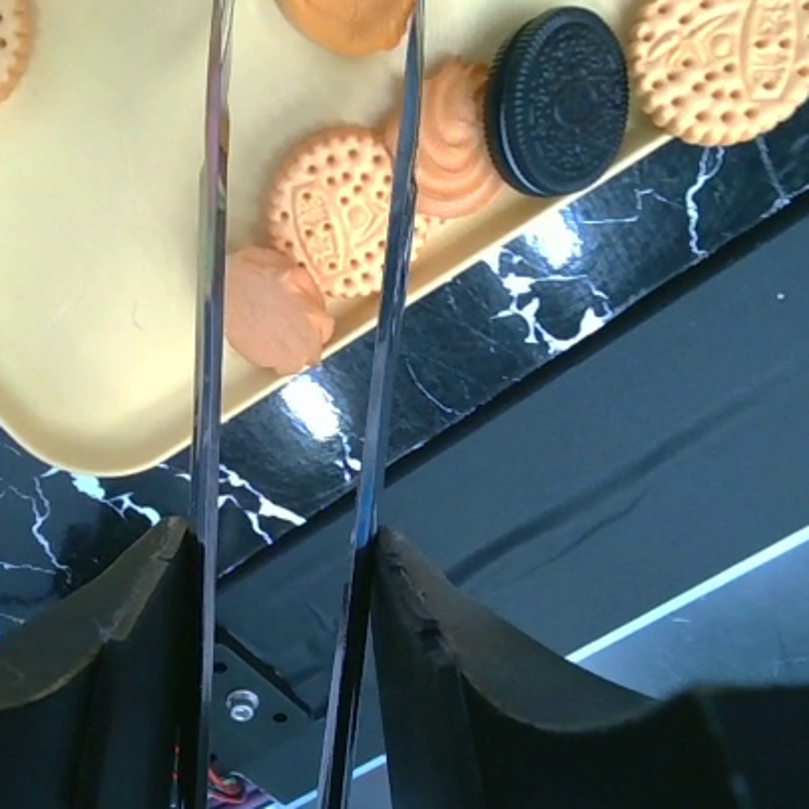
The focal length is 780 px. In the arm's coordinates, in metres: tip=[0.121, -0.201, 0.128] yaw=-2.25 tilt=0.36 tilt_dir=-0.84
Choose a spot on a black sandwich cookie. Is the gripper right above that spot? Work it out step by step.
Black sandwich cookie: pixel (558, 76)
Spot straight below the gripper: (268, 344)
Error right in the image ≈ 0.074 m
Error up in the image ≈ 0.076 m
Image right, in the arm's axes = (cos(yaw), sin(yaw)) = (cos(-2.25), sin(-2.25)) = (-0.628, -0.778)
Image up, in the arm's axes = (-sin(yaw), cos(yaw)) = (0.778, -0.628)
Move = error right × image right + error up × image up = 0.074 × (-0.628, -0.778) + 0.076 × (0.778, -0.628) = (0.013, -0.105) m
Goal = tip + move = (0.121, -0.201) + (0.013, -0.105) = (0.134, -0.306) m
Length of the move = √(0.013² + (-0.105)²) = 0.106 m
Lined up (within 0.02 m)? 0.106 ≥ 0.02, so no
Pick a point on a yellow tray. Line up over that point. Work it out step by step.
Yellow tray: pixel (22, 236)
Spot straight below the gripper: (268, 344)
Error right in the image ≈ -0.073 m
Error up in the image ≈ 0.028 m
Image right, in the arm's axes = (cos(yaw), sin(yaw)) = (cos(-2.25), sin(-2.25)) = (-0.628, -0.778)
Image up, in the arm's axes = (-sin(yaw), cos(yaw)) = (0.778, -0.628)
Move = error right × image right + error up × image up = -0.073 × (-0.628, -0.778) + 0.028 × (0.778, -0.628) = (0.068, 0.039) m
Goal = tip + move = (0.121, -0.201) + (0.068, 0.039) = (0.189, -0.162) m
Length of the move = √(0.068² + 0.039²) = 0.078 m
Lined up to begin with (within 0.02 m)? 0.078 ≥ 0.02, so no
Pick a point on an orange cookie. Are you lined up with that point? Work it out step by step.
Orange cookie: pixel (732, 32)
Spot straight below the gripper: (268, 344)
Error right in the image ≈ 0.119 m
Error up in the image ≈ 0.086 m
Image right, in the arm's axes = (cos(yaw), sin(yaw)) = (cos(-2.25), sin(-2.25)) = (-0.628, -0.778)
Image up, in the arm's axes = (-sin(yaw), cos(yaw)) = (0.778, -0.628)
Move = error right × image right + error up × image up = 0.119 × (-0.628, -0.778) + 0.086 × (0.778, -0.628) = (-0.008, -0.147) m
Goal = tip + move = (0.121, -0.201) + (-0.008, -0.147) = (0.113, -0.348) m
Length of the move = √((-0.008)² + (-0.147)²) = 0.147 m
Lined up (within 0.02 m)? 0.147 ≥ 0.02, so no
